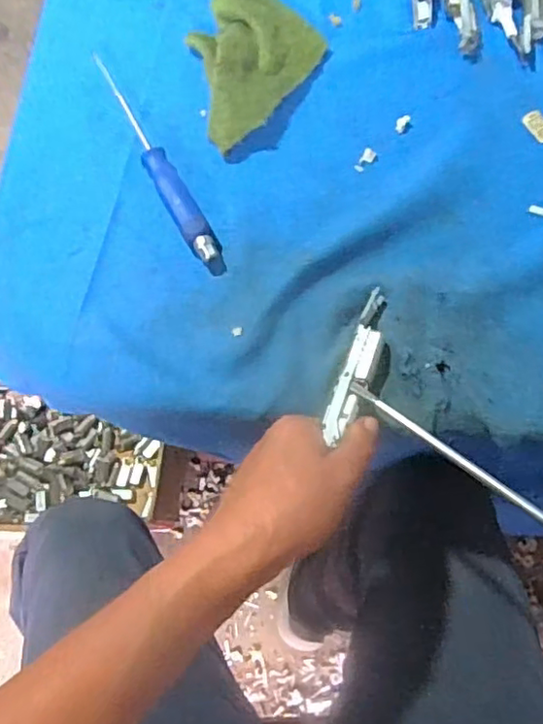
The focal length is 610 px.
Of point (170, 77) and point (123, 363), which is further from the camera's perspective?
point (170, 77)

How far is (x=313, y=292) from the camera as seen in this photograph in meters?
0.409

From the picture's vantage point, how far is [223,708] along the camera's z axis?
1.454 feet

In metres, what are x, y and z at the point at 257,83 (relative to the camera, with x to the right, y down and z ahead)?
(-0.009, -0.198, 0.447)

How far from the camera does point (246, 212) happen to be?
1.419ft

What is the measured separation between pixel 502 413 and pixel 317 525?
15.0 centimetres

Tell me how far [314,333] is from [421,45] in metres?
0.257

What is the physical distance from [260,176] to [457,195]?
0.140m

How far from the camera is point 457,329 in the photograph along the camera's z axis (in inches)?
15.55

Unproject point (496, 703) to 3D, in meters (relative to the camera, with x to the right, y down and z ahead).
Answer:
(0.163, 0.246, 0.418)

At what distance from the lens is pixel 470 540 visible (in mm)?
479

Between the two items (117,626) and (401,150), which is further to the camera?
(401,150)

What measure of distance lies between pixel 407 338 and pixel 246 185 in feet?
0.527

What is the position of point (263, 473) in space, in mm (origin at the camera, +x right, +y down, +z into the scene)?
(-4, 62, 333)

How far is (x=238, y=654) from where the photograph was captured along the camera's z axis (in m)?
0.911

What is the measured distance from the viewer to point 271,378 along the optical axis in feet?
1.277

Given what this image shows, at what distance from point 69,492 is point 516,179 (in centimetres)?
79.8

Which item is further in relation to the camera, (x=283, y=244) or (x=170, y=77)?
(x=170, y=77)

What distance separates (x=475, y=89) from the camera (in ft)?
1.527

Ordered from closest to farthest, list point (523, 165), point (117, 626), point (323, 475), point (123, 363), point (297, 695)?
1. point (117, 626)
2. point (323, 475)
3. point (123, 363)
4. point (523, 165)
5. point (297, 695)

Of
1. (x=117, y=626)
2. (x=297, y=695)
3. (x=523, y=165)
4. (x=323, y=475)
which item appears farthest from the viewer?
(x=297, y=695)

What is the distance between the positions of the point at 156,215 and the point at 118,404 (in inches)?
5.38

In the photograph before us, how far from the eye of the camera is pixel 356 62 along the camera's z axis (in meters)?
0.474
